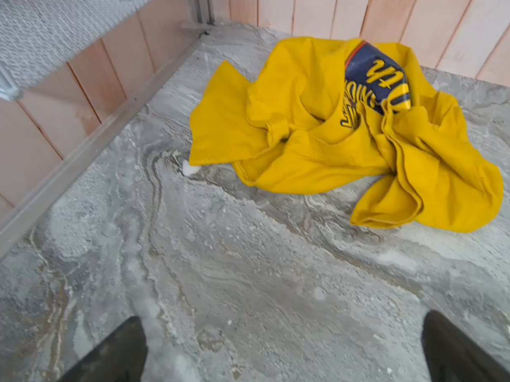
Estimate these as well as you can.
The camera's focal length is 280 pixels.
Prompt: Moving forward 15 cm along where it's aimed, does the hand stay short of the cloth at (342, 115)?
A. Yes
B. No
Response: A

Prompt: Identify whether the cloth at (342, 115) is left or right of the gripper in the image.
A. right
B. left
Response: A

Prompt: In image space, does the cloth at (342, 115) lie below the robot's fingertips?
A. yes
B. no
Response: B

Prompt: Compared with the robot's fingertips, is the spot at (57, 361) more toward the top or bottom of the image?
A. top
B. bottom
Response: B

